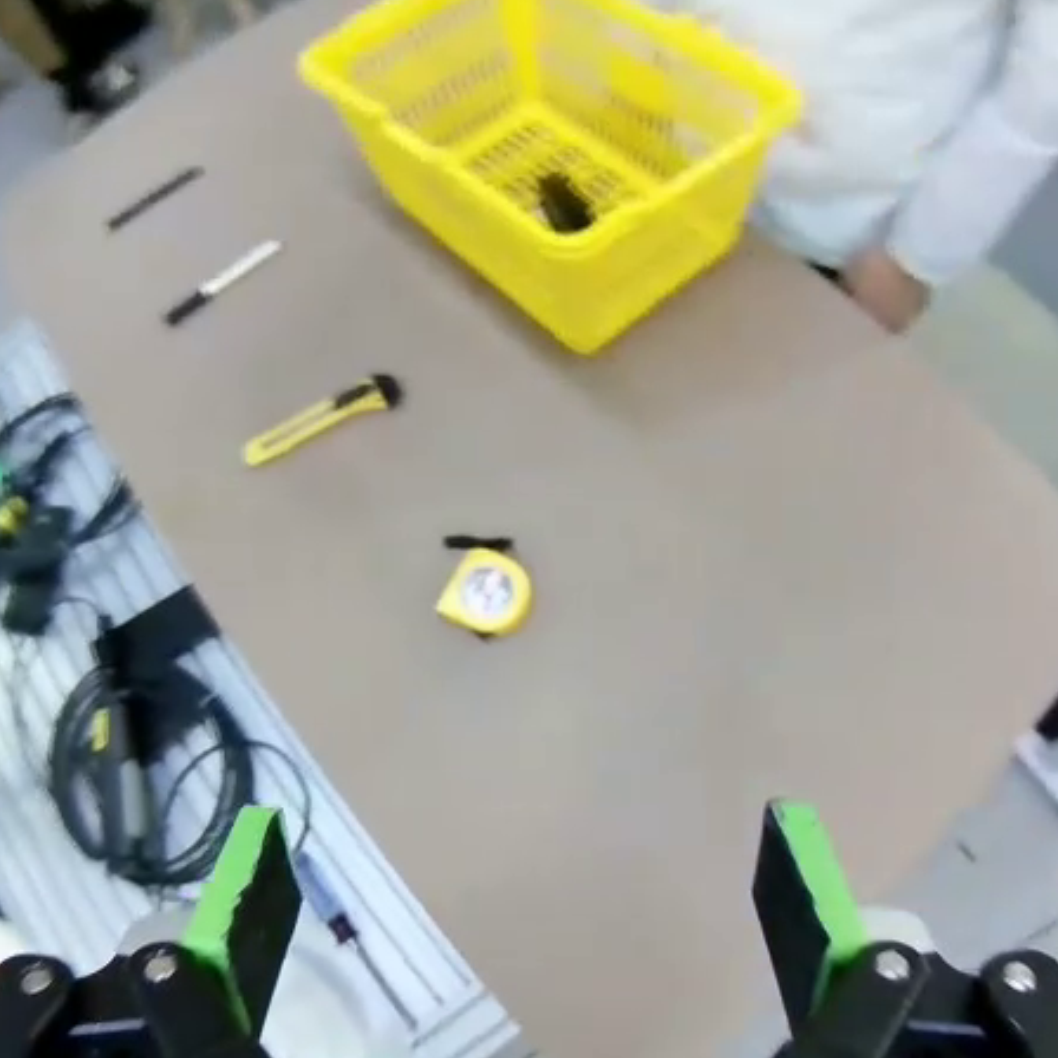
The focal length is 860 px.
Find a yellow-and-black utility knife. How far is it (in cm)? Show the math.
Position in the image: (319, 416)
Edges: (245, 452), (398, 384)
Size in pixels = sqrt((398 - 245)^2 + (452 - 384)^2) = 167 px
Actual size ≈ 14.3 cm
Depth = focal length * actual size / size in pixels = 860 * 14.3 / 167 = 73.6 cm
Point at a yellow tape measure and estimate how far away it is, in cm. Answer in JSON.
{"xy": [482, 591], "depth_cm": 62.2}
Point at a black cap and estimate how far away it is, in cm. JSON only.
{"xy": [223, 282], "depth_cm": 78.1}
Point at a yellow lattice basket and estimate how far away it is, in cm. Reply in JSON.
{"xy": [556, 142], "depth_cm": 79.0}
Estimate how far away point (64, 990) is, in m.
0.091
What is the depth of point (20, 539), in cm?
85.3
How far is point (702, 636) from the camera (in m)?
0.615
